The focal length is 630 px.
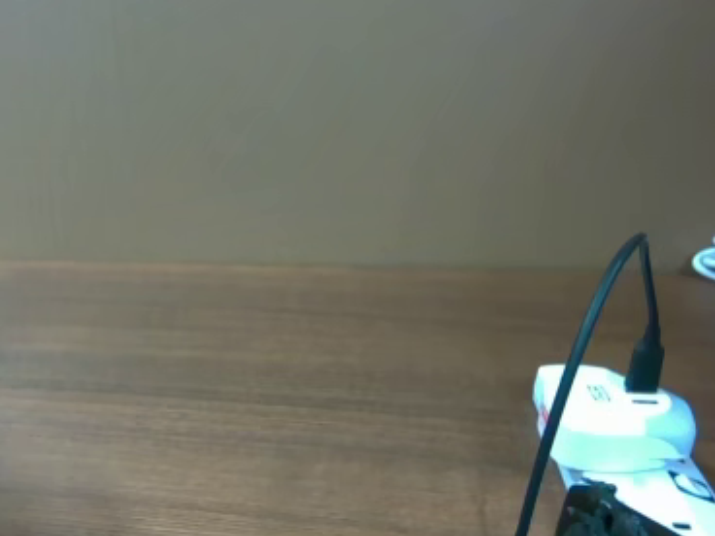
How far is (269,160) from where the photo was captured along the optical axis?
0.607 m

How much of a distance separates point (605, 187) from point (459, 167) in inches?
5.30

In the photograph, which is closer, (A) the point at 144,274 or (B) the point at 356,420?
(B) the point at 356,420

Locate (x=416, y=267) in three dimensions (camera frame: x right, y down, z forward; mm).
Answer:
(56, -1, 651)

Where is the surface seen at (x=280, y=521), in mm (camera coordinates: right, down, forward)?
(-42, 137, 334)

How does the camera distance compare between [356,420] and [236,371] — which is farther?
[236,371]

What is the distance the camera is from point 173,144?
59.7 cm

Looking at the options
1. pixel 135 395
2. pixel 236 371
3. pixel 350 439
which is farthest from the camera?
pixel 236 371

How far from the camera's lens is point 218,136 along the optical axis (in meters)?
0.595

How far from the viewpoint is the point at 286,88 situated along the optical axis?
579 millimetres

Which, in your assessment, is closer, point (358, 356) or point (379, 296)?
point (358, 356)

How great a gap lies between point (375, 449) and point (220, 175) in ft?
1.091

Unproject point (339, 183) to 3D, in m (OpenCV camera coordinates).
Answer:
(-0.020, -0.082, 0.619)

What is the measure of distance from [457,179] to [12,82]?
437 mm

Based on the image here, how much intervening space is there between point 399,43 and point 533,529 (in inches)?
15.91

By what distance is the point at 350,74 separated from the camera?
0.576 meters

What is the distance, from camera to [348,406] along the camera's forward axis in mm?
432

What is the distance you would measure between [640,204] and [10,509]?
584 mm

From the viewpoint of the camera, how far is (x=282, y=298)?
0.577m

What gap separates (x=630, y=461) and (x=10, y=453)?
0.356 metres

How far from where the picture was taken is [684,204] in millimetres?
638

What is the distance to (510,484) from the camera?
372 millimetres

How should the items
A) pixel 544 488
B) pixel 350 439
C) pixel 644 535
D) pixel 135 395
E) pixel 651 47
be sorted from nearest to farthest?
1. pixel 644 535
2. pixel 544 488
3. pixel 350 439
4. pixel 135 395
5. pixel 651 47
